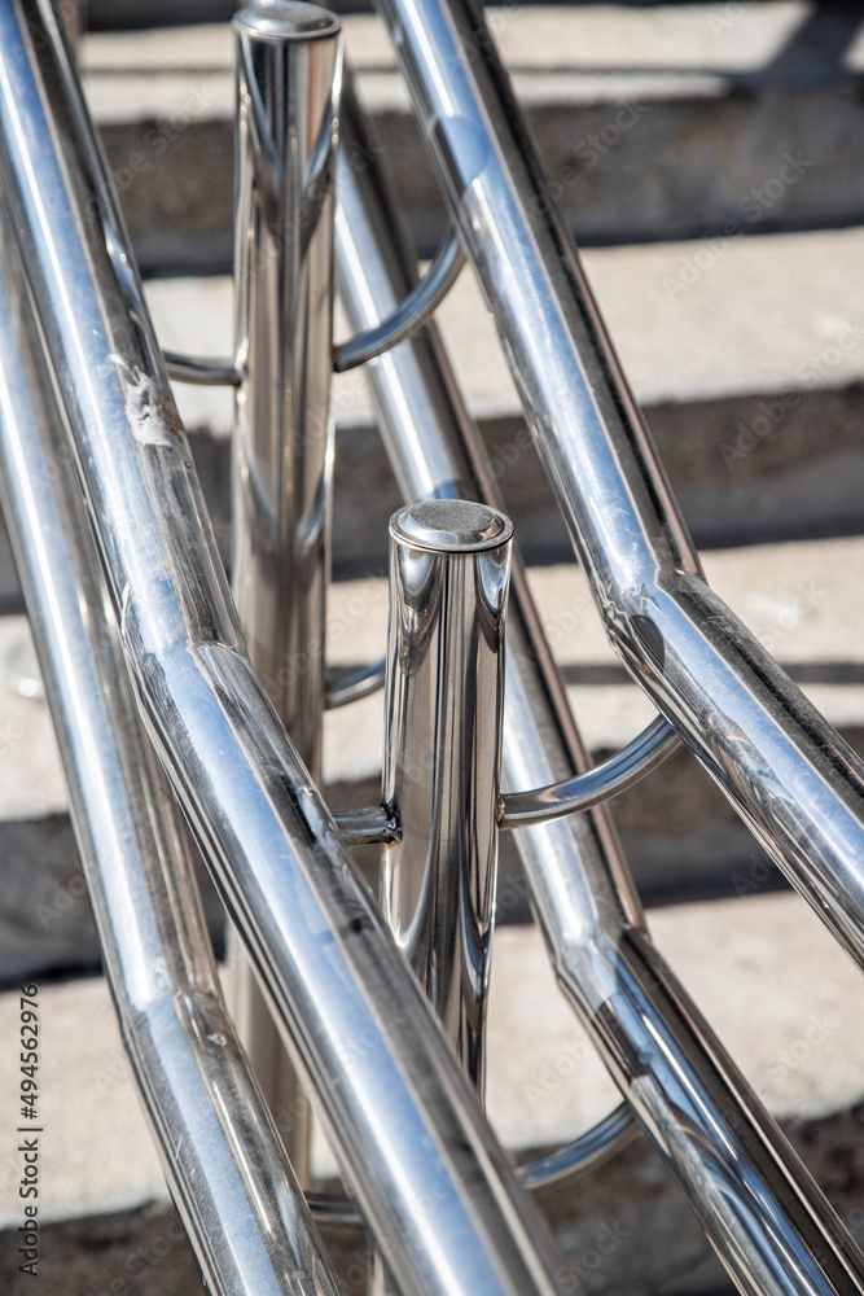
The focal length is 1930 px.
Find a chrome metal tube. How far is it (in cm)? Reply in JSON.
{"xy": [443, 754], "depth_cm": 81.4}
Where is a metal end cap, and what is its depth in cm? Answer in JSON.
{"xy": [451, 526], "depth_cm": 78.1}
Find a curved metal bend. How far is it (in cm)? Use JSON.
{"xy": [526, 1173], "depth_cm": 93.2}
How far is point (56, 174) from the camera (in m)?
0.836
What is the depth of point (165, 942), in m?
0.838
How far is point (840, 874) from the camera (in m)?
0.744
